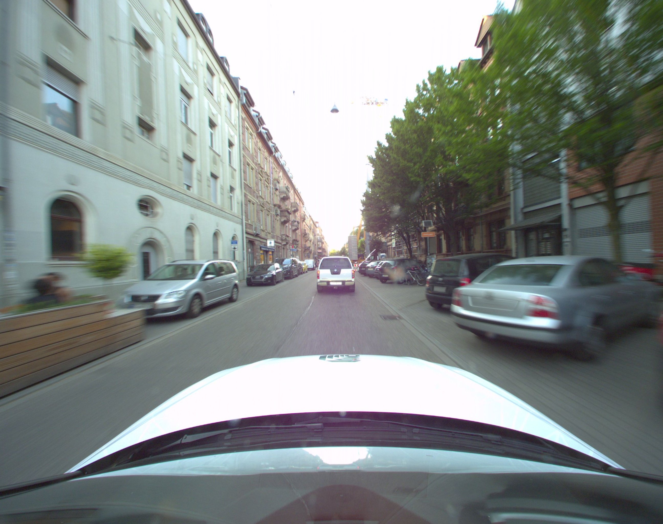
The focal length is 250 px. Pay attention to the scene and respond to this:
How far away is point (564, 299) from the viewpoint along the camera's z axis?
3.33 metres

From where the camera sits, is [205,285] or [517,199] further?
[517,199]

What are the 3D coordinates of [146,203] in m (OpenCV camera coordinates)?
(-8.67, -2.57, 11.32)

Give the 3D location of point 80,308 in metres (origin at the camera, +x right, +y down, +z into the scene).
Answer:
(-3.85, 0.72, 3.74)

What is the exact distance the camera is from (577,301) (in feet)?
11.2

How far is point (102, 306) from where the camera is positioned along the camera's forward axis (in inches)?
161

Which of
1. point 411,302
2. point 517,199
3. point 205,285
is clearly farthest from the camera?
point 517,199

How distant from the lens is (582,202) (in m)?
12.1

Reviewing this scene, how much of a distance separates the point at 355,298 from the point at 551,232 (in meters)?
15.0

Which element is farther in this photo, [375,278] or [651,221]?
[375,278]

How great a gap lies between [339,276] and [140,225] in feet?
27.9

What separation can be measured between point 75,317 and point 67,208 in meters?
8.74

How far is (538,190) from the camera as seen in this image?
49.7 feet

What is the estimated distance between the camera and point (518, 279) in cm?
387

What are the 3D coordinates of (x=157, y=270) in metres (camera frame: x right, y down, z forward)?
(-5.47, 0.31, 7.58)

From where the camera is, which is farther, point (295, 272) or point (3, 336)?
point (295, 272)

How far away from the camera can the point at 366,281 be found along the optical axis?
17.8 meters

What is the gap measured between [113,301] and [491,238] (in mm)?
22305

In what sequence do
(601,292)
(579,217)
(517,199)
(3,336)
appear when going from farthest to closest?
(517,199) > (579,217) > (601,292) > (3,336)

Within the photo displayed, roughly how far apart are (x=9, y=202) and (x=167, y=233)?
230 inches

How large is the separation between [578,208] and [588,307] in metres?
12.9

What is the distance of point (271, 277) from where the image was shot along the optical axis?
1571cm

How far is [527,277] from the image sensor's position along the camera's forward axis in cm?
389
